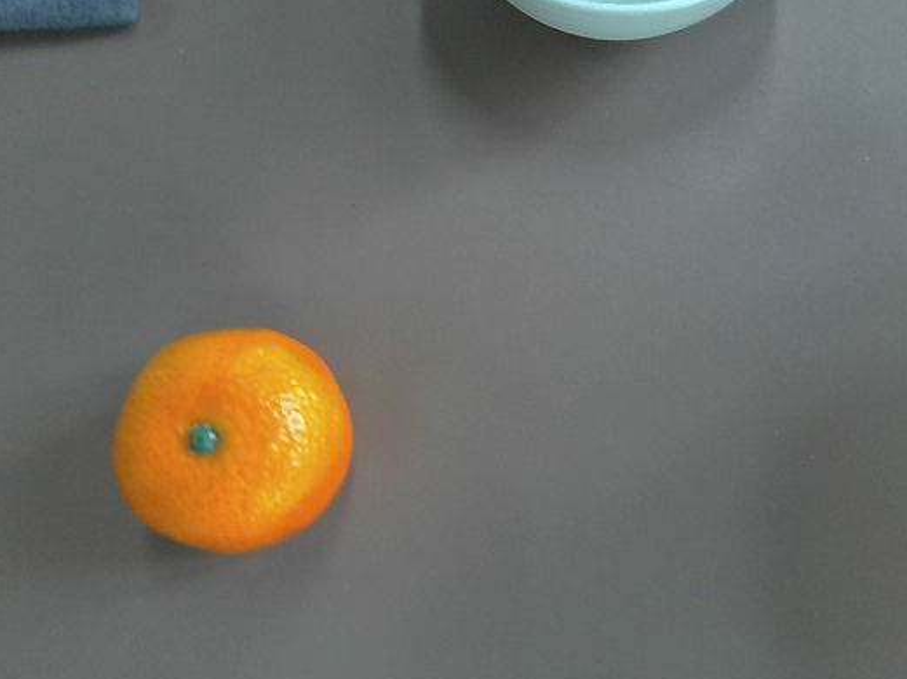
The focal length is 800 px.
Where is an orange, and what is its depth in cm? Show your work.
Pixel: (234, 430)
Opposite edges: (115, 440), (352, 440)
Size in pixels = 352 - 115 = 237 px
Real size ~ 7.0 cm
Distance = focal length * real size / size in pixels = 800 * 7.0 / 237 = 23.6 cm
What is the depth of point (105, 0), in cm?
31.5
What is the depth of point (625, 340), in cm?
29.2
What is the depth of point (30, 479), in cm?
29.4
